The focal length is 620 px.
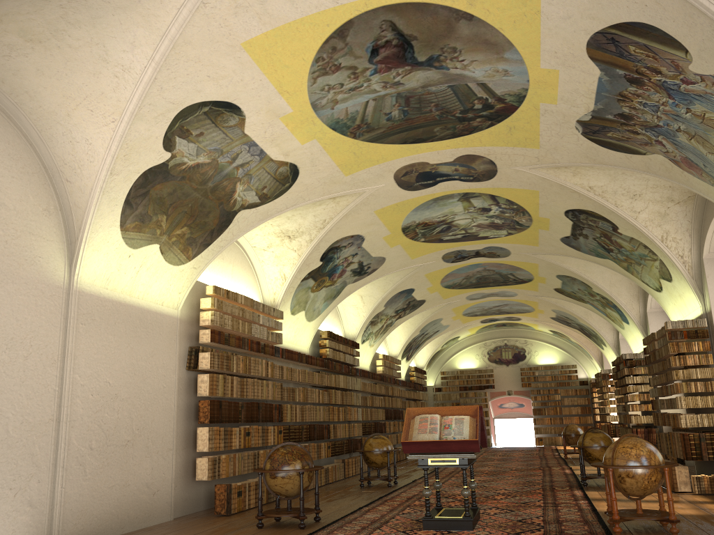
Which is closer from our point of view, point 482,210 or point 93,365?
point 93,365

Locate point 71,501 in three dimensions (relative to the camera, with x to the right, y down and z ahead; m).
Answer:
(-4.44, 3.44, 9.60)

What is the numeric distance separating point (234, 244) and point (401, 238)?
5.45 m

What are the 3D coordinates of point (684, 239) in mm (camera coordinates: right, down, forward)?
(7701, -955, 14543)

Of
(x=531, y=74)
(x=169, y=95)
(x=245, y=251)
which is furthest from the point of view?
(x=245, y=251)

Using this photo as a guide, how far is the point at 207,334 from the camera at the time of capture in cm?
1329

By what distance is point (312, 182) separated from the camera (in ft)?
45.0

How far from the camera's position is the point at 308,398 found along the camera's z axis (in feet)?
60.9

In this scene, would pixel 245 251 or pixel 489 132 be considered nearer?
pixel 489 132

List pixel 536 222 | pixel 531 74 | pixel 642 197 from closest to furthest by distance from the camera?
pixel 531 74, pixel 642 197, pixel 536 222

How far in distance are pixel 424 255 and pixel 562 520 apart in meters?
11.9

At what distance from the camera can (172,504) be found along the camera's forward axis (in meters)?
12.2

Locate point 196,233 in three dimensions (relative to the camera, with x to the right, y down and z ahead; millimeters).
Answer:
(-3241, -949, 12522)

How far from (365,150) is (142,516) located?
835 cm

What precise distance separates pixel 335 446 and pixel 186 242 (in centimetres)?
1053

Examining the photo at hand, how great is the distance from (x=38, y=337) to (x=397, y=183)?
8749 mm

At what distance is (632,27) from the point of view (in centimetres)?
820

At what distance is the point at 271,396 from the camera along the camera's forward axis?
15901 mm

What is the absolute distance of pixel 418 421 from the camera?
1042cm

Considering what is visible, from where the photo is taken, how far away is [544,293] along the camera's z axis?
27.6 metres

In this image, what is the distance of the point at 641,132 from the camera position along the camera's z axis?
34.9 ft

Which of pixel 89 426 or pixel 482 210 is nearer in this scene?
pixel 89 426

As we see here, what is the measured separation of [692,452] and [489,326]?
84.2ft
